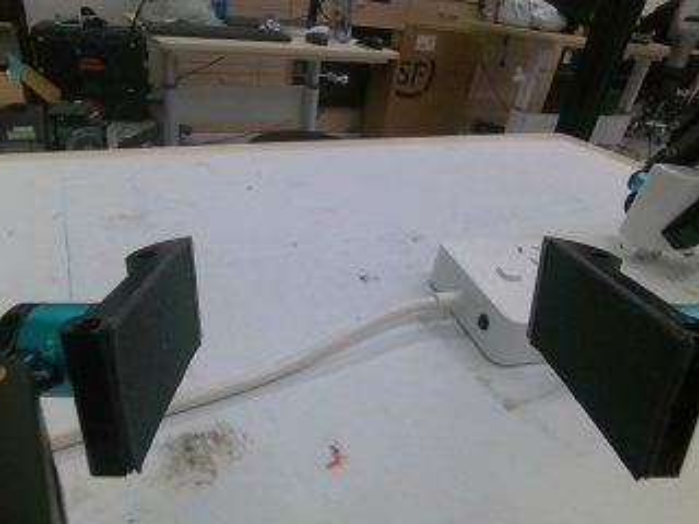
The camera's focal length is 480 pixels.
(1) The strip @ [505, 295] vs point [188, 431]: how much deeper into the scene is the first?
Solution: 6.9 centimeters
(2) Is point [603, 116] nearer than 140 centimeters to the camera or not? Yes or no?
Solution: No
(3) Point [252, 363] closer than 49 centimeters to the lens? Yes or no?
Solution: Yes
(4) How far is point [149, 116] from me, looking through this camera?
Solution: 256.1 centimeters
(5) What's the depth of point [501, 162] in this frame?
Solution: 57.1 centimeters
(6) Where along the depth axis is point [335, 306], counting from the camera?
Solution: 28.2 centimeters
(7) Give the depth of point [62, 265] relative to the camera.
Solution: 27.6 centimeters
